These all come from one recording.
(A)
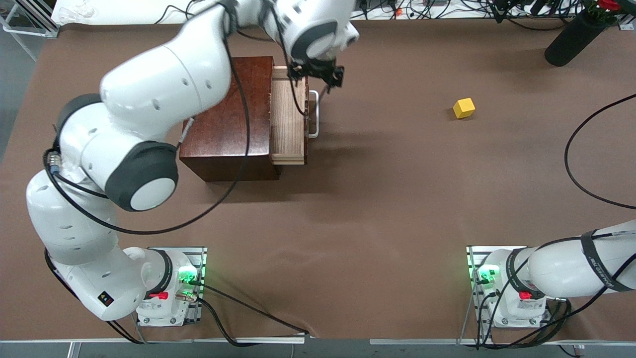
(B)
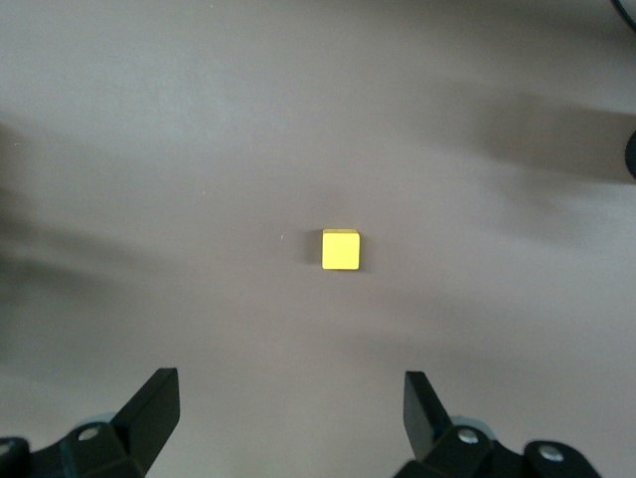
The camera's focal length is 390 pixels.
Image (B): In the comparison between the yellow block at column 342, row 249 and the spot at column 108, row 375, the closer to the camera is the yellow block at column 342, row 249.
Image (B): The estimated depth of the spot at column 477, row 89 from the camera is 53.7 centimeters.
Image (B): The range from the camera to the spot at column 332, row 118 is 54.6 centimeters.
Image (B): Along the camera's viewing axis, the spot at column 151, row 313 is 59.0 centimeters out.
